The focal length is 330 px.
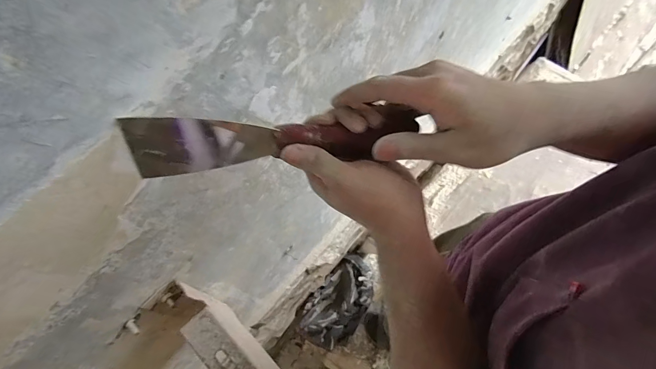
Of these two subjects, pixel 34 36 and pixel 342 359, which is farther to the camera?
pixel 342 359

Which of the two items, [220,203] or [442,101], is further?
[220,203]

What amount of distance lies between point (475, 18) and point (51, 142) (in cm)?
74.5

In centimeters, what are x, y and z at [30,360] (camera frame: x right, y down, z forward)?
(-24.9, 14.8, 27.8)

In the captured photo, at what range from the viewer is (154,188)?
10.32 inches

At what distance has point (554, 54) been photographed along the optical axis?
7.358 feet

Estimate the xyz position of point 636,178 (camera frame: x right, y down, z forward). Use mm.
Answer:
(212, -4, 227)

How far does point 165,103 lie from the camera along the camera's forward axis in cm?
21.1

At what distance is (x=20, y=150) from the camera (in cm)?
16.1

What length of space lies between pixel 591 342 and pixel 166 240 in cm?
33.2

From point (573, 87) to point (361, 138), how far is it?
6.34 inches

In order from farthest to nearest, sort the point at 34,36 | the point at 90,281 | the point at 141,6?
the point at 90,281 > the point at 141,6 > the point at 34,36

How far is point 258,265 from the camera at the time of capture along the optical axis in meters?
0.620

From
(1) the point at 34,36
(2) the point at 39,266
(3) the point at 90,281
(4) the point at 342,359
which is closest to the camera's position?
(1) the point at 34,36

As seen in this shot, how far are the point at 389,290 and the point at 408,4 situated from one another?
336mm

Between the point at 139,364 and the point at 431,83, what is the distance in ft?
1.757

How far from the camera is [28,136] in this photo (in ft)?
0.521

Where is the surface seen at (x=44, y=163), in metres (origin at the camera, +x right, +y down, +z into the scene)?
(-0.149, -0.011, 0.174)

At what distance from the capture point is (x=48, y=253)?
0.719 ft

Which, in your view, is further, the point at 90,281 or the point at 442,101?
the point at 90,281

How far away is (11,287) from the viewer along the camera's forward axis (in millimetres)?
213

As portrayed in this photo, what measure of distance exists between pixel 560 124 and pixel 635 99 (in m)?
0.077

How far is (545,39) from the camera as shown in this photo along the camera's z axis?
2.157 metres
